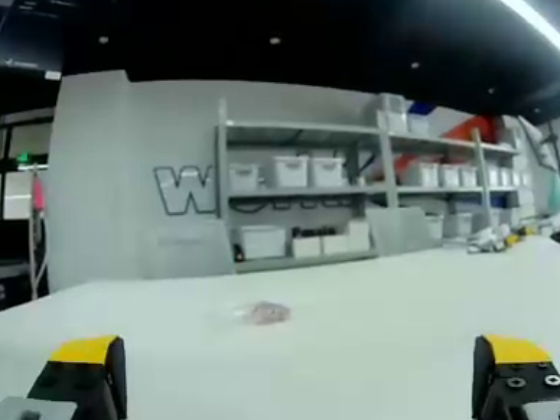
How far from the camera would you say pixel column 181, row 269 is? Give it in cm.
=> 169.1 centimetres
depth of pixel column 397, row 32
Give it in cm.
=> 240.0 centimetres
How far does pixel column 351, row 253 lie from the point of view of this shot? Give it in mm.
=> 2260 millimetres
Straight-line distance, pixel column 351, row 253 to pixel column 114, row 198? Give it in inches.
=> 81.3 inches
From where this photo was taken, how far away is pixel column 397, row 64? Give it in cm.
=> 283.5 centimetres
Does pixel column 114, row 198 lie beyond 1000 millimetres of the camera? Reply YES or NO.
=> YES
